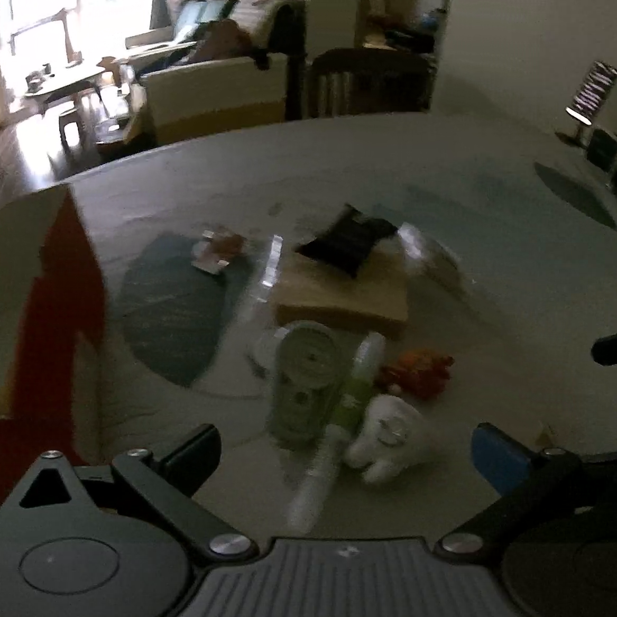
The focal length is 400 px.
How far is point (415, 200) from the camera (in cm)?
43.1
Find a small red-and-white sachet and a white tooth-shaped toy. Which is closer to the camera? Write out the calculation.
Small red-and-white sachet: pixel (217, 250), depth ~ 32.0 cm
White tooth-shaped toy: pixel (391, 441), depth ~ 22.0 cm
Comparison: 22.0 < 32.0
Closer: white tooth-shaped toy
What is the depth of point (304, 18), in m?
1.518
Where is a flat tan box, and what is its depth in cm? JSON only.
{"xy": [346, 293], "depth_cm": 29.3}
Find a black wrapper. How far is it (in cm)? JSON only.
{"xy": [349, 240], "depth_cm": 29.5}
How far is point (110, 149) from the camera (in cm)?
189.0
